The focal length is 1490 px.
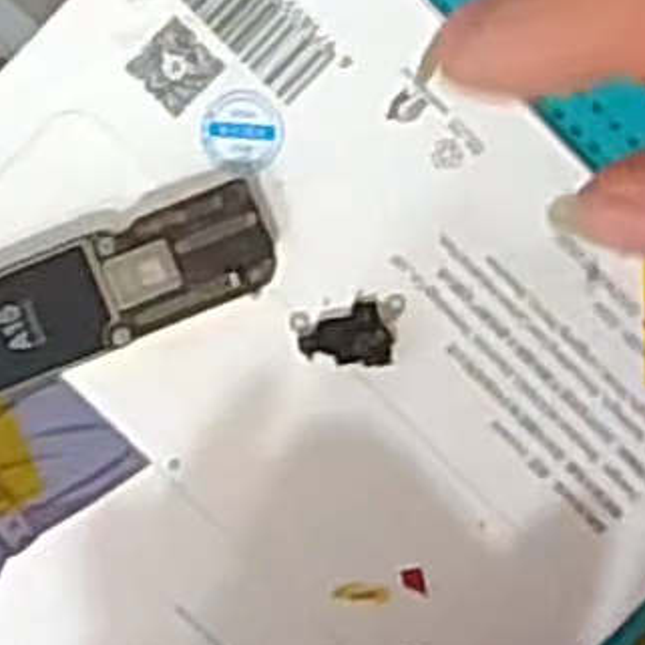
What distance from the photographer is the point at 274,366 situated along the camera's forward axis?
8.45 inches

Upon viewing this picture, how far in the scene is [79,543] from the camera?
21.5cm

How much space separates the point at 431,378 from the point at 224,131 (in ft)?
0.152

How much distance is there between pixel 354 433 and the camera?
0.216 meters

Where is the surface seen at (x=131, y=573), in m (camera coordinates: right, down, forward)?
(-0.028, 0.037, 0.215)

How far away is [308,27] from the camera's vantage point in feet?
0.692

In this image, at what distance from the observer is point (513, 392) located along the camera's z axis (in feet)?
0.715

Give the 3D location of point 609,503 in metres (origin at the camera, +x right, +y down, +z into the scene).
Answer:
(0.042, 0.026, 0.220)

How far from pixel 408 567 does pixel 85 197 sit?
0.233ft

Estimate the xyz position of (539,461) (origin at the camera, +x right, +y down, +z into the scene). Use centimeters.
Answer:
(3.1, 2.0, 21.8)

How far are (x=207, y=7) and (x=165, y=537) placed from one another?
0.076m

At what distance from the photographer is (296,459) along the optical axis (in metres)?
0.216

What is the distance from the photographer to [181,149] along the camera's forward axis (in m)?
0.211

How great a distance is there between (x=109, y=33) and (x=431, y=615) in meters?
0.095

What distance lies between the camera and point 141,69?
0.209 metres

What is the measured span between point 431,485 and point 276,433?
0.078ft

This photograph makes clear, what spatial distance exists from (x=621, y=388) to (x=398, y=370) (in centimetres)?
3.2

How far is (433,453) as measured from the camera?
0.713ft
